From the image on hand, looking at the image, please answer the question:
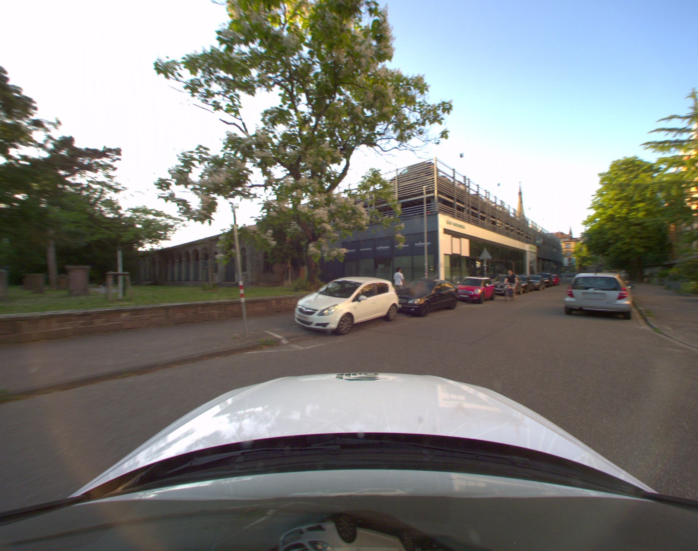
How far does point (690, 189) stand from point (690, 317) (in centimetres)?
1782

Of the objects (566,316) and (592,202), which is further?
(592,202)

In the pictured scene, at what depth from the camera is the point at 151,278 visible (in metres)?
40.4

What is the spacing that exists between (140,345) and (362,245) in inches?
721

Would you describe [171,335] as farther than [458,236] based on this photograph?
No

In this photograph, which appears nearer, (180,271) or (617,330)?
(617,330)

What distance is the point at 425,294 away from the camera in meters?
10.6

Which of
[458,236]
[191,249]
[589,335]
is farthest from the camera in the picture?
[191,249]

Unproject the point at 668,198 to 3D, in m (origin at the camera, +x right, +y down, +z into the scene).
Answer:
(23.73, -5.63, 19.69)

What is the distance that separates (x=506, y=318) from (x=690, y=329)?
4.16m

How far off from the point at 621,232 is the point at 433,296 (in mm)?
38177

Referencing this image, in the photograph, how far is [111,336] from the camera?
634cm

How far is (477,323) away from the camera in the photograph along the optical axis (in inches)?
327

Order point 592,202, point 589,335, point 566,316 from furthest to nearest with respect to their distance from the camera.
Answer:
1. point 592,202
2. point 566,316
3. point 589,335

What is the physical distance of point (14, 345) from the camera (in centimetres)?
552

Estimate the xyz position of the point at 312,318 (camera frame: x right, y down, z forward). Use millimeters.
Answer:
(-1115, 1183, 7085)

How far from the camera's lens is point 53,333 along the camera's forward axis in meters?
6.07

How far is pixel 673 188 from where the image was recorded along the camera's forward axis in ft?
62.5

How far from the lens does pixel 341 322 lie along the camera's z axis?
7.35 meters

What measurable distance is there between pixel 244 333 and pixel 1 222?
62.6 feet

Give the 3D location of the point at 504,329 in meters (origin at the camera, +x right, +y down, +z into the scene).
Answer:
(4.21, 1.53, 7.29)

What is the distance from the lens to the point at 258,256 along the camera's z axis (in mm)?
25014

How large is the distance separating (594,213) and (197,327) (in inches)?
2203
